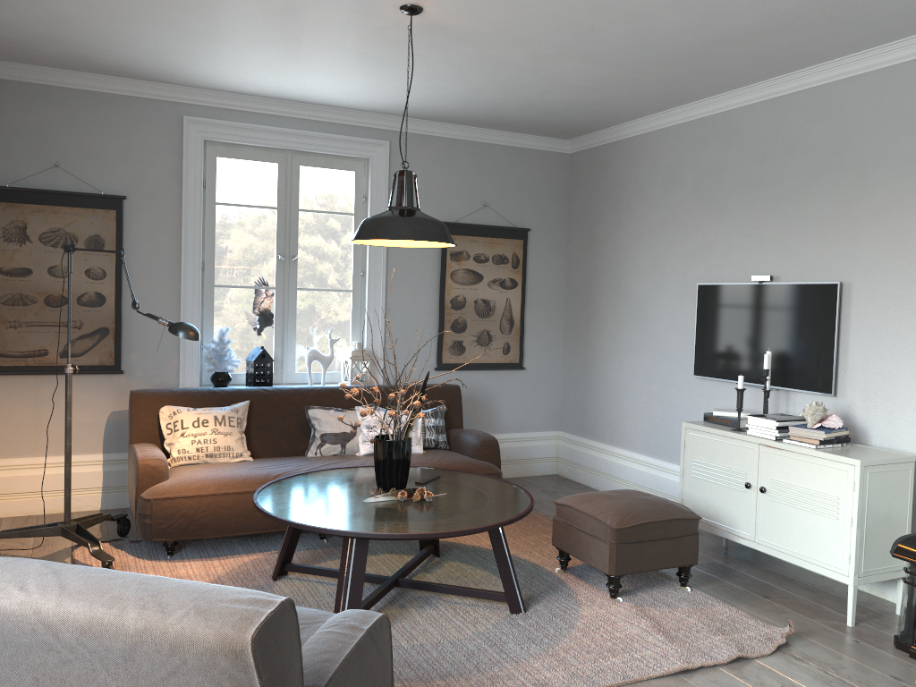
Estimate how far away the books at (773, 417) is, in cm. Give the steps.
Endpoints: (748, 417), (804, 418)
Actual span: about 29.5 cm
Span in the image = sqrt((804 - 748)^2 + (418 - 417)^2) = 56 px
Focal length: about 790 px
Depth = focal length * actual span / span in the image = 790 * 29.5 / 56 = 416.2 cm
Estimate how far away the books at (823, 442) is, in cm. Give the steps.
Endpoints: (788, 438), (850, 439)
Actual span: about 30.9 cm
Span in the image = sqrt((850 - 788)^2 + (439 - 438)^2) = 62 px
Depth = focal length * actual span / span in the image = 790 * 30.9 / 62 = 393.7 cm
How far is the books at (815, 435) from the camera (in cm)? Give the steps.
Endpoints: (789, 435), (849, 435)
Actual span: about 29.5 cm
Span in the image = 849 - 789 = 60 px
Depth = focal length * actual span / span in the image = 790 * 29.5 / 60 = 388.4 cm
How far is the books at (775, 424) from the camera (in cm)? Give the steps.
Endpoints: (748, 420), (805, 424)
Actual span: about 30.2 cm
Span in the image = sqrt((805 - 748)^2 + (424 - 420)^2) = 57 px
Depth = focal length * actual span / span in the image = 790 * 30.2 / 57 = 418.6 cm
